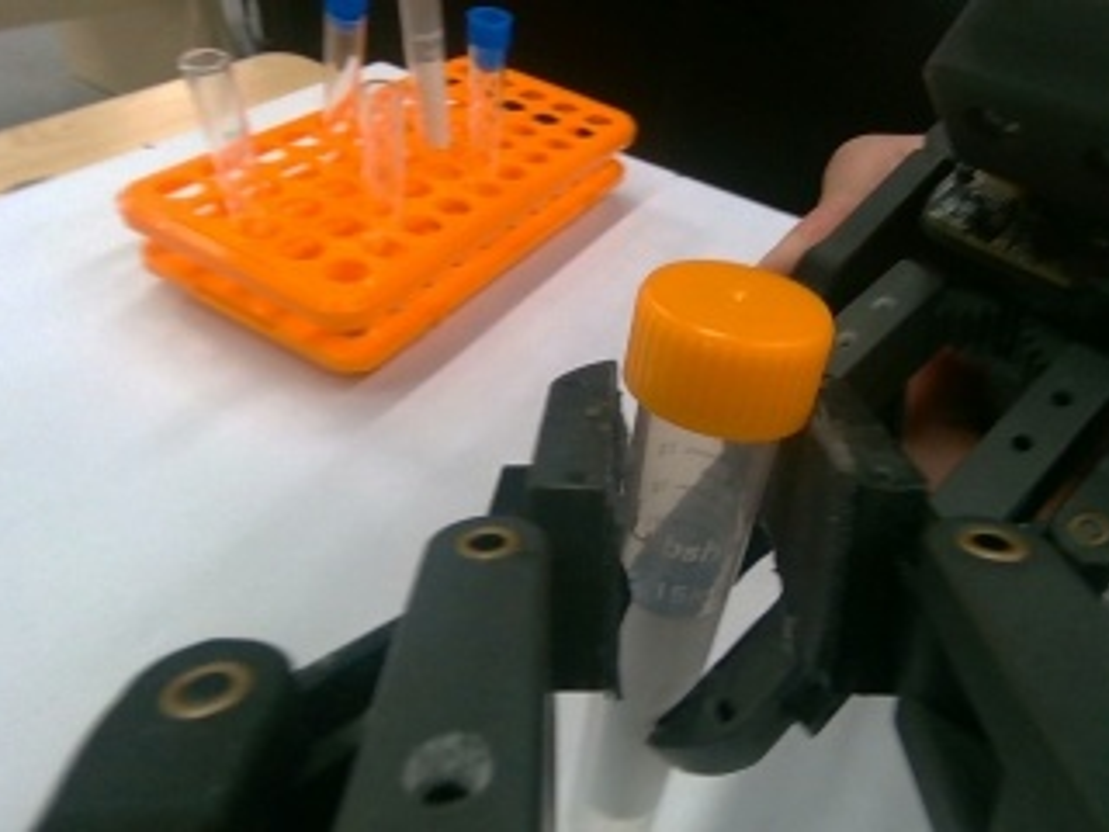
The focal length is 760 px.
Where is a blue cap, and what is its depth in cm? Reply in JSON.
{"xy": [490, 46], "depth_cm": 29.2}
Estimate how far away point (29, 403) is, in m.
0.28
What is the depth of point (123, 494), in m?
0.26
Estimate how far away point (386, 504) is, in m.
0.27
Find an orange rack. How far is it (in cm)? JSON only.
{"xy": [334, 268], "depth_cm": 29.1}
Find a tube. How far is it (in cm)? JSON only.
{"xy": [732, 324], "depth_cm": 7.7}
